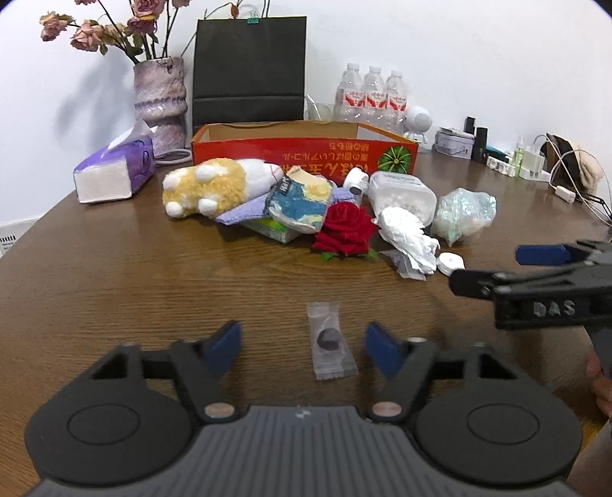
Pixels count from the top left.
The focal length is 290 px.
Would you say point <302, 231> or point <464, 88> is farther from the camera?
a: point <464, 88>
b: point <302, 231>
a
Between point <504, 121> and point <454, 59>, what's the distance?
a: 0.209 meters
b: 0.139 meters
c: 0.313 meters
c
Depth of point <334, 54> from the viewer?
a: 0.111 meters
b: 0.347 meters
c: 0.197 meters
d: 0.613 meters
d
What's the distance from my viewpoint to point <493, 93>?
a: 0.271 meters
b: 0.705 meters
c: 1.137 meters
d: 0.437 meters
b
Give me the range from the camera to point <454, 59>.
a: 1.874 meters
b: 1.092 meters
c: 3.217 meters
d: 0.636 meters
d
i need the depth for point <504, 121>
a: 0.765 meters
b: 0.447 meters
a
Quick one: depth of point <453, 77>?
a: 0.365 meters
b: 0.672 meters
b
